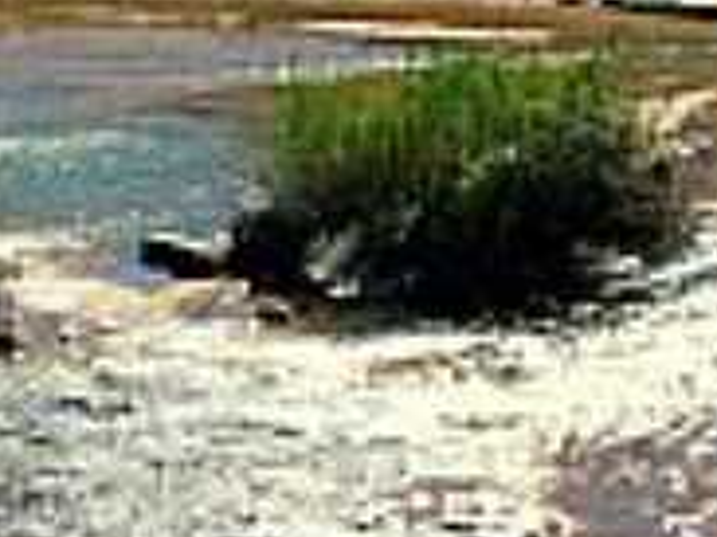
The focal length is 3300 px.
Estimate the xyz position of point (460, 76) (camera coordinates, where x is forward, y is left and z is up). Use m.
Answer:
(29.36, -0.89, 1.69)

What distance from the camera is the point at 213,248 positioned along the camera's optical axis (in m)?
31.1

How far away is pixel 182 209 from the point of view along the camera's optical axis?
3452cm

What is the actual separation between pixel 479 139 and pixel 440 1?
29.0 m

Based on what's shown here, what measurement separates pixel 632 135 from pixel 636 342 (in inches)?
108

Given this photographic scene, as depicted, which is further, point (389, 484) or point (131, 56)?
point (131, 56)

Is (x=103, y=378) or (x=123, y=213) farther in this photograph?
(x=123, y=213)

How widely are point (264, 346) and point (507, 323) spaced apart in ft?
7.26

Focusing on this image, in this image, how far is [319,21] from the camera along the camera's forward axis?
54278 mm

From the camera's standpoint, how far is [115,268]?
31100 millimetres

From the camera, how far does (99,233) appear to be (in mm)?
33017

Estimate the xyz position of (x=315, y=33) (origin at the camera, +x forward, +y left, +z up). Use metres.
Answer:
(52.39, 0.68, 3.71)

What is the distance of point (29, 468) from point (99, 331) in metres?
4.97

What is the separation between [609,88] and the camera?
2975 cm

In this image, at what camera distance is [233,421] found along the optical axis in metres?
24.6

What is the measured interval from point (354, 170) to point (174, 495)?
25.5 ft

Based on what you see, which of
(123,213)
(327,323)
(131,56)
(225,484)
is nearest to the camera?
(225,484)

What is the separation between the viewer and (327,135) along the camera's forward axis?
2961cm

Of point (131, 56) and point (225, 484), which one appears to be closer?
point (225, 484)

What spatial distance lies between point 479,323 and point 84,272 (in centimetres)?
445

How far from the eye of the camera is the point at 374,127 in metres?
29.3

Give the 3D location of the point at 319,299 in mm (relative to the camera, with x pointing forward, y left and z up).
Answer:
(29001, 343, -275)

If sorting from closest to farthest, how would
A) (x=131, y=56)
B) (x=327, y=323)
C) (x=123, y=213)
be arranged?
(x=327, y=323)
(x=123, y=213)
(x=131, y=56)
